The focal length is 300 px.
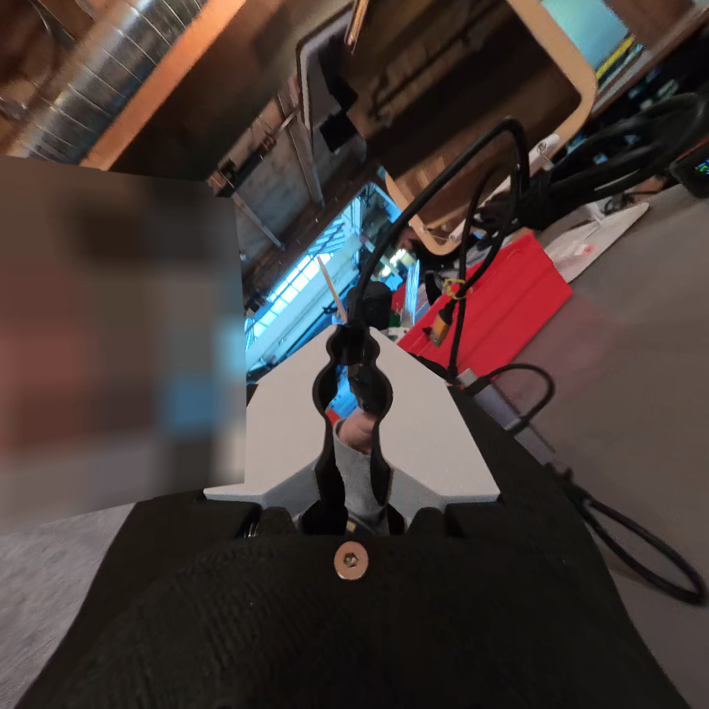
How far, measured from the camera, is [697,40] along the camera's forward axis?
1.257 meters

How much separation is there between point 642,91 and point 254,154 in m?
3.280

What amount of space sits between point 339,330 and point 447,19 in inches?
24.26

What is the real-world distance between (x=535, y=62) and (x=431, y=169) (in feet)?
0.660

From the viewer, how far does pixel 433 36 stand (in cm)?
47.6

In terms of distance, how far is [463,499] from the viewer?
0.208ft

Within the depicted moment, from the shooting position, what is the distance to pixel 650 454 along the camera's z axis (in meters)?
0.181

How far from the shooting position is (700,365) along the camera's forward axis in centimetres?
19.8

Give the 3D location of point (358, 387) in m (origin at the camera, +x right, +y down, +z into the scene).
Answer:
(0.003, 0.032, 0.289)

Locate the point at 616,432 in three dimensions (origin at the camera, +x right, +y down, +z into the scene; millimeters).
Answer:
(184, 55, 209)

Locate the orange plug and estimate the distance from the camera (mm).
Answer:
(441, 325), 215 mm

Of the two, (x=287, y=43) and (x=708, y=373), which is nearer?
(x=708, y=373)

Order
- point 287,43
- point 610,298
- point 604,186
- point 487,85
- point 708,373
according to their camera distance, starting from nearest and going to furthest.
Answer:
point 604,186, point 708,373, point 610,298, point 487,85, point 287,43

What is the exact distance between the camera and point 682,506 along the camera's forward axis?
15.2 cm

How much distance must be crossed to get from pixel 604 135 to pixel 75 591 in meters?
0.389

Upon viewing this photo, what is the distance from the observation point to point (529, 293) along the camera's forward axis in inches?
15.23

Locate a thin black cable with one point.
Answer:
(422, 199)

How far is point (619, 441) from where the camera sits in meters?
0.204

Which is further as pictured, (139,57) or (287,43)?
(287,43)

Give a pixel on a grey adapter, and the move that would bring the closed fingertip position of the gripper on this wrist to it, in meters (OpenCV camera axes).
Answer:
[495, 401], offset (0.076, 0.039, 0.008)
